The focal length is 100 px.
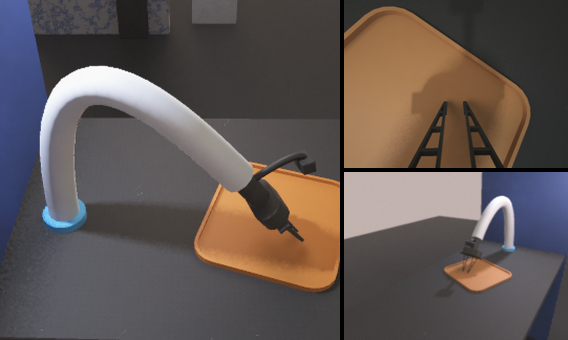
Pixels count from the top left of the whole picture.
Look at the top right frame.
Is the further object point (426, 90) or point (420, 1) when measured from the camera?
point (420, 1)

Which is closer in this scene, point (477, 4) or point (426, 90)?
point (426, 90)

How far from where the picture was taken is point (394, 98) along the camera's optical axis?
0.486ft

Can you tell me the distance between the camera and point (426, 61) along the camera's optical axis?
6.54 inches

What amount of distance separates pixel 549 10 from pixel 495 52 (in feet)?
0.627

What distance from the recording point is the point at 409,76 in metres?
0.157

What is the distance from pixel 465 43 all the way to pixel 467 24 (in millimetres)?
40

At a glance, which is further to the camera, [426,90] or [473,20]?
[473,20]

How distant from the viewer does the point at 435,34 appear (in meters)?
0.169

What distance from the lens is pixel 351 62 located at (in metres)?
0.146

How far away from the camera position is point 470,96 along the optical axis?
0.169m

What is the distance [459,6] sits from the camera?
7.84 inches

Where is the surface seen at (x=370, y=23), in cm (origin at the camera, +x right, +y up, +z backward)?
(-13.3, 9.4, -16.0)

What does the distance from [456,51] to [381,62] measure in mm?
116

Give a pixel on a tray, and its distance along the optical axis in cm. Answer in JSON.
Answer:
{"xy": [413, 90], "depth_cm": 15.4}

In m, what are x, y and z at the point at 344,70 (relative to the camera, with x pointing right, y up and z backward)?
(-0.155, 0.019, -0.143)

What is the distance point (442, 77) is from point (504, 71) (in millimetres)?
116

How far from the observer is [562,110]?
20.0cm
